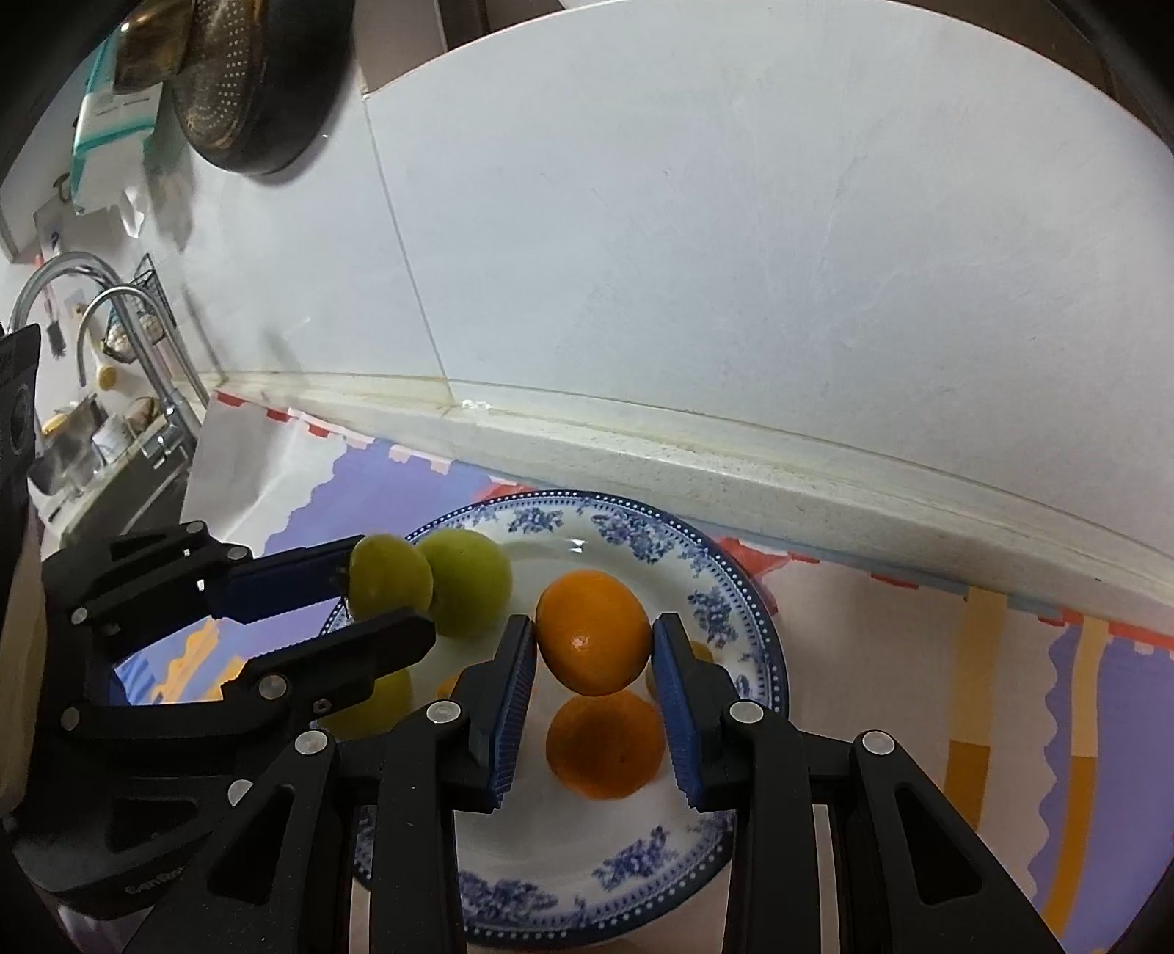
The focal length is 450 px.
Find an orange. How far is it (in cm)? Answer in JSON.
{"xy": [593, 624], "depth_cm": 11.0}
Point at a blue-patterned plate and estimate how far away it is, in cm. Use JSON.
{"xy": [560, 869], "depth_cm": 12.1}
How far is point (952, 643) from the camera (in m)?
0.15
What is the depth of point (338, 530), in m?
0.27
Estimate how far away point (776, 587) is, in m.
0.19
